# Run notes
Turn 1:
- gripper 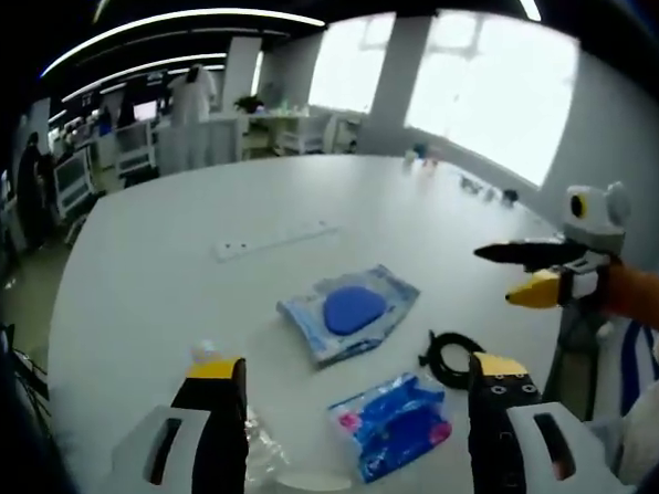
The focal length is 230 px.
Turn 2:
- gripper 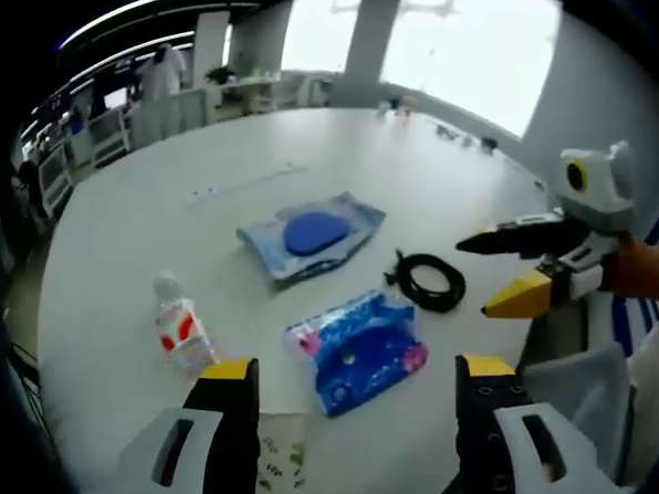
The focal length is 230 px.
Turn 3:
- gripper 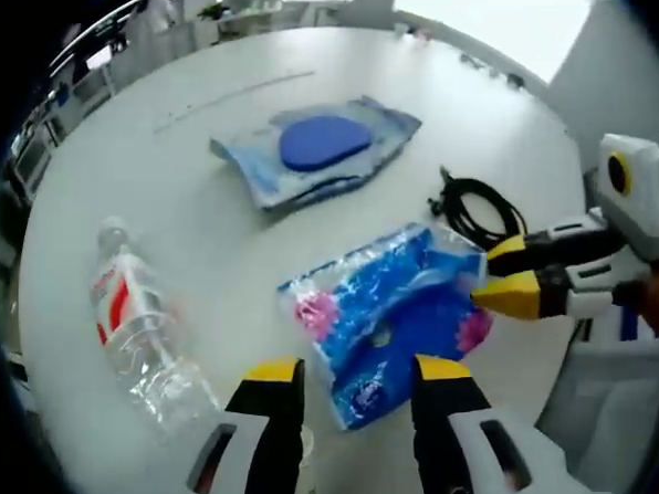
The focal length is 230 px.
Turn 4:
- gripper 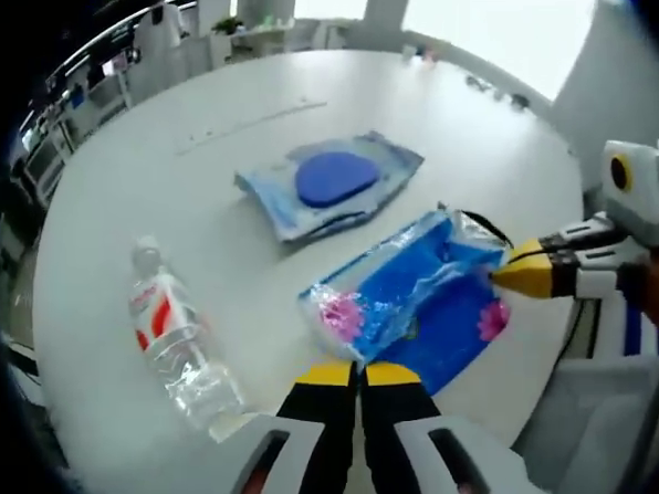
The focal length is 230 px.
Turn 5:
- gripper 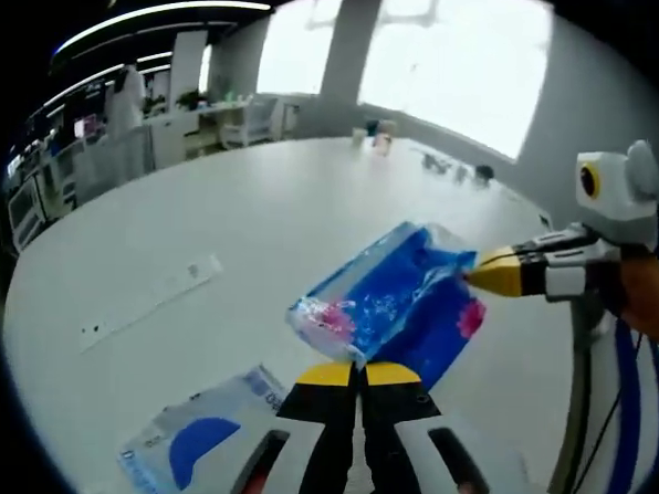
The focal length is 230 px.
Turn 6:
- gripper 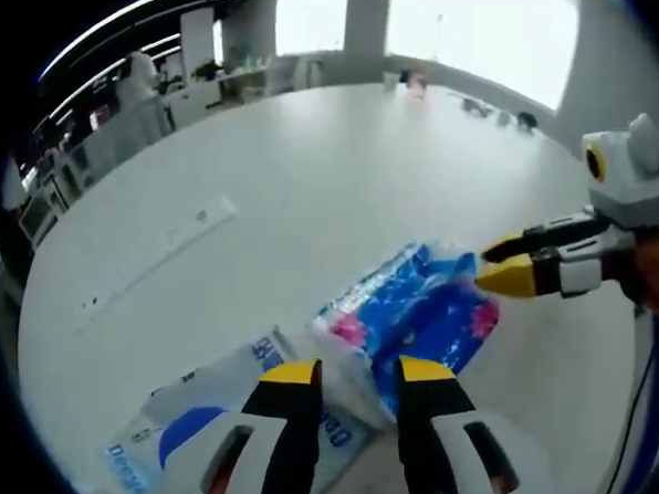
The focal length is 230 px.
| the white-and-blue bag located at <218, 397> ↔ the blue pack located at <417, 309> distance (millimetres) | 154 |
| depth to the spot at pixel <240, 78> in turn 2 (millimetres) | 2498 |
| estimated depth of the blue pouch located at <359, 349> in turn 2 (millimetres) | 224 |
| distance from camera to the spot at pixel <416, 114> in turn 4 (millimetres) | 431 |
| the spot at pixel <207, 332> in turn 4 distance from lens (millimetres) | 173 |
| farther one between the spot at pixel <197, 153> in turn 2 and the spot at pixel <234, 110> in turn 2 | spot at pixel <234, 110> in turn 2 |
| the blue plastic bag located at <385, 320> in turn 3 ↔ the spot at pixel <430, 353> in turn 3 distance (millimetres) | 42 |
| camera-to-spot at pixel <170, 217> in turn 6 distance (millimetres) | 275 |
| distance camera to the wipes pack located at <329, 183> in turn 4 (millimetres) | 258 |
